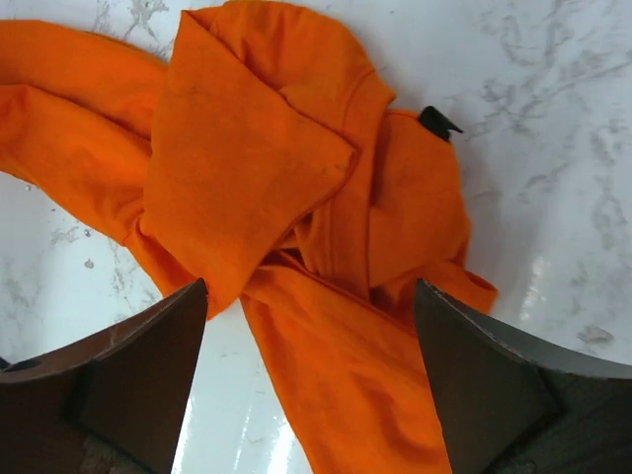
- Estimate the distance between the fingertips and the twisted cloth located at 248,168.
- Around 8.4 centimetres.
